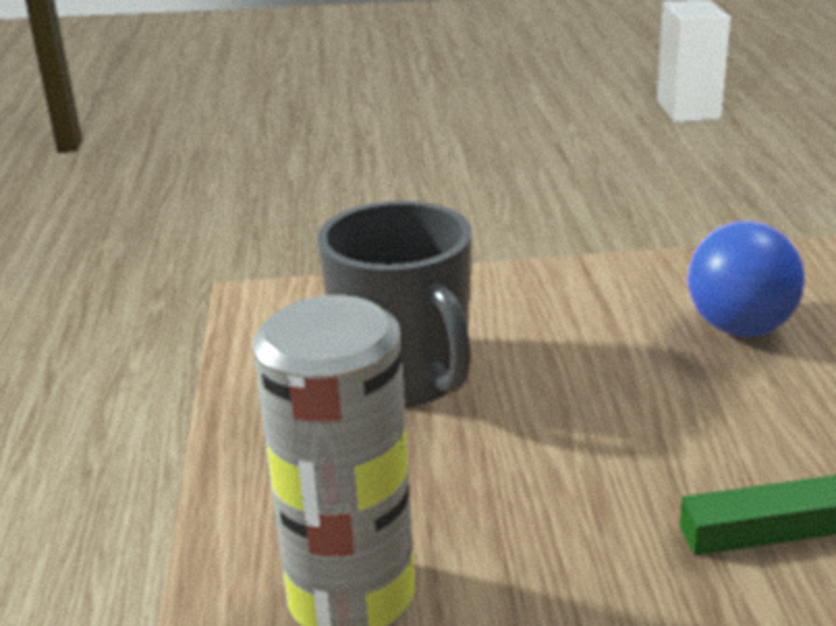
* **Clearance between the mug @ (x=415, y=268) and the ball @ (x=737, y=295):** 13.0 cm
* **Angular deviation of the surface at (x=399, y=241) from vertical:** 3 deg
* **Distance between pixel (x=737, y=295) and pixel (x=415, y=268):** 18.5 cm
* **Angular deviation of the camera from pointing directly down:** 60 deg
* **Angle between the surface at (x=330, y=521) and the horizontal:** 90 deg
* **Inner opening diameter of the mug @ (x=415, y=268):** 7.1 cm
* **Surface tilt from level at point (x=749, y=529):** 89 deg
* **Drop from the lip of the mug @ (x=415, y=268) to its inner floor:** 8.4 cm
